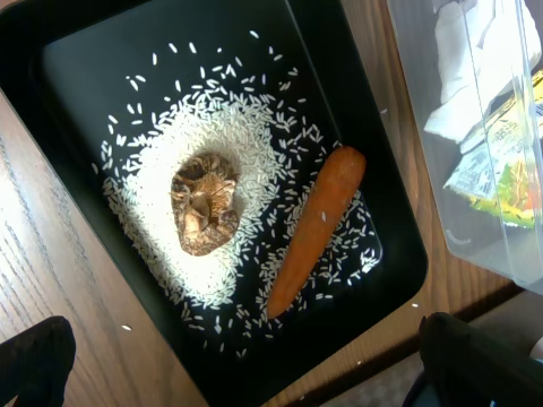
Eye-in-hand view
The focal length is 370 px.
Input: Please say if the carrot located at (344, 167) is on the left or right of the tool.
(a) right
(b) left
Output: (a)
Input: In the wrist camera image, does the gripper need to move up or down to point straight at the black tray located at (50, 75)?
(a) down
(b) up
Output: (b)
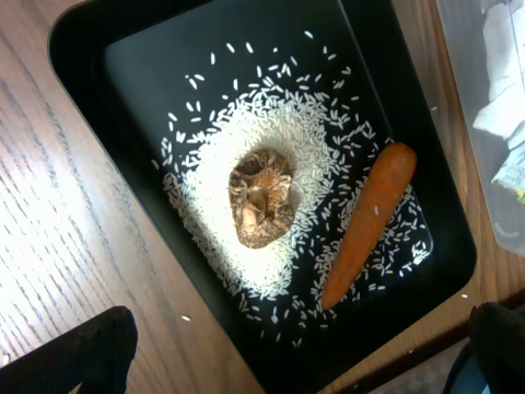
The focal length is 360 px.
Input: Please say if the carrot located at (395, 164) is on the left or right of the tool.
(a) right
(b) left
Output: (a)
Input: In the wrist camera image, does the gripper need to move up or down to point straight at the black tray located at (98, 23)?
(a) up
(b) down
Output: (a)
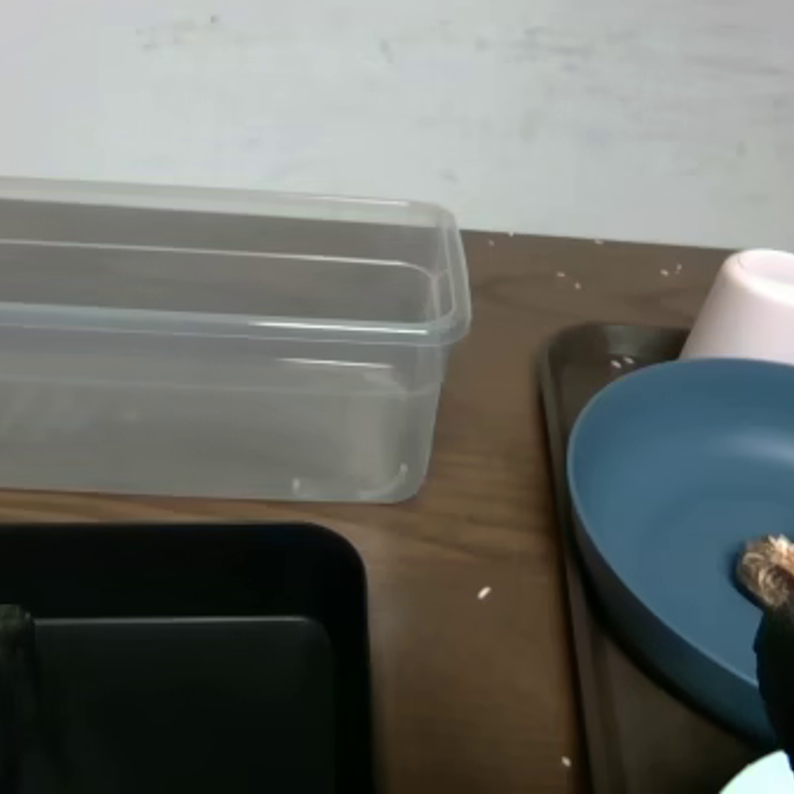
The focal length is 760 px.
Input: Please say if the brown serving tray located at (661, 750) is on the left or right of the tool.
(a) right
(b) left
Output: (a)
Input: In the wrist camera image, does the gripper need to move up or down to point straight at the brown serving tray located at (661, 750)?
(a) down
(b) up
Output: (a)
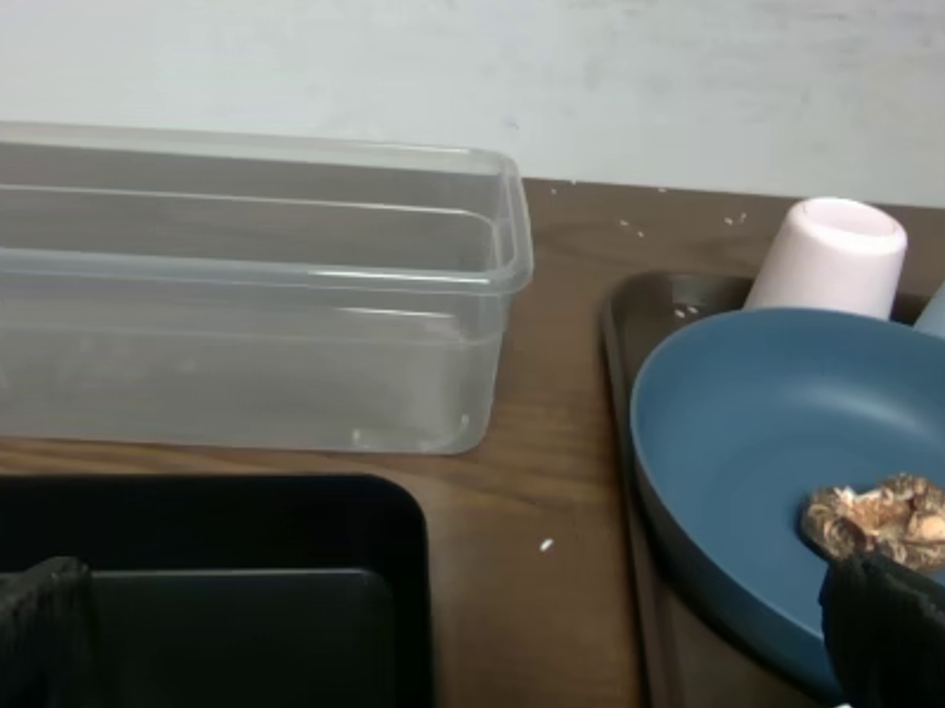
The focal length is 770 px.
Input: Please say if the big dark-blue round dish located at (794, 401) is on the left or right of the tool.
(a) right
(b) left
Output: (a)
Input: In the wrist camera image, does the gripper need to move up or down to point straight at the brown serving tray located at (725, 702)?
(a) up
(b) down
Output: (b)
